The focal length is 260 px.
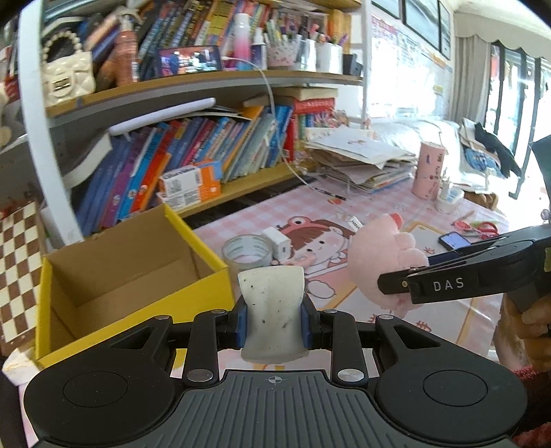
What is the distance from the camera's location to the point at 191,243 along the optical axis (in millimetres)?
334

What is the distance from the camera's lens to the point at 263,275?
0.466ft

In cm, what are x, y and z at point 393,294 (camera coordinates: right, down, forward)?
(10.2, 4.9, 20.4)

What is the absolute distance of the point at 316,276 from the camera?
0.43 meters

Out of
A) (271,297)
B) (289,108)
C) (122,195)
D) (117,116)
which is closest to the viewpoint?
(271,297)

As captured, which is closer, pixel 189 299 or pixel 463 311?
pixel 189 299

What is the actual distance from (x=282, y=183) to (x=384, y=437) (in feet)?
2.42

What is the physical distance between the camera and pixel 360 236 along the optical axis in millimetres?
256

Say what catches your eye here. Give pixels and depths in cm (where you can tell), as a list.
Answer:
- open yellow cardboard box [134,296]: 38.6 cm
- white sponge [272,310]: 13.0 cm
- checkered board [17,262]

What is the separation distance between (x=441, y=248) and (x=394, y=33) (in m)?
1.66

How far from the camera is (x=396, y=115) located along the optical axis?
160.7 centimetres

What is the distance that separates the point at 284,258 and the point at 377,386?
0.41 meters

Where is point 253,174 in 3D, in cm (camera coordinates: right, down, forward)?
(-6.5, -18.3, 72.1)

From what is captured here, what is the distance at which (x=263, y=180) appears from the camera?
0.69 metres

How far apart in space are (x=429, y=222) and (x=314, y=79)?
1.999 ft

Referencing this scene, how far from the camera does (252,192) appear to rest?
692 mm

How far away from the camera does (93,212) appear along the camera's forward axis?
459mm

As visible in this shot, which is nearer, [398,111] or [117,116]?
[117,116]
